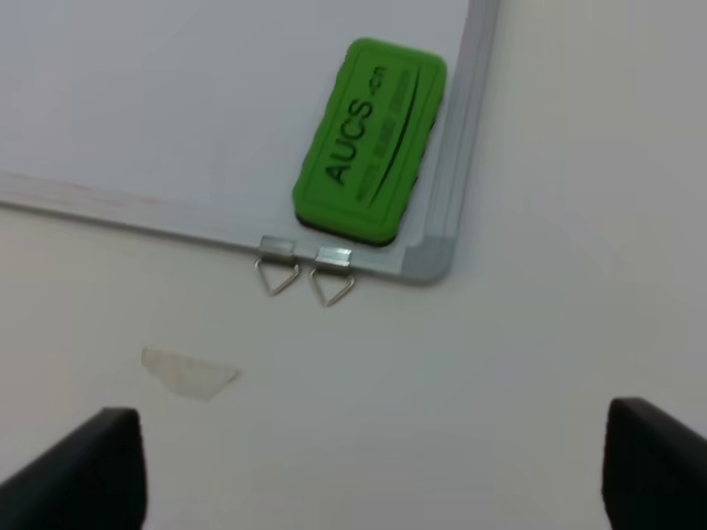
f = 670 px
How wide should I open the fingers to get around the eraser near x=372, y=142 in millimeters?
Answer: 59 millimeters
